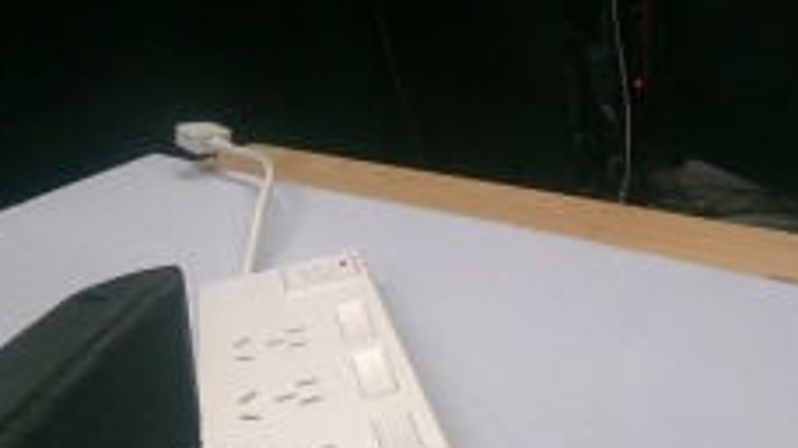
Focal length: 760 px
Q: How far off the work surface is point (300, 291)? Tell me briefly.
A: Relative to the work surface, the height of point (300, 291) is 26 mm.
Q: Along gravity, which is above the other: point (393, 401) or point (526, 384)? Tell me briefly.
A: Of point (393, 401) and point (526, 384), point (393, 401) is higher.
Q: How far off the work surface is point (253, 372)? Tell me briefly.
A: Point (253, 372) is 24 mm above the work surface.
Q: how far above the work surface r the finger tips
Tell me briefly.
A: The tool tip's height over the work surface is 145 mm.
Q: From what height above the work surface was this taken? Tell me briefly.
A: The camera is 200 mm above the work surface.
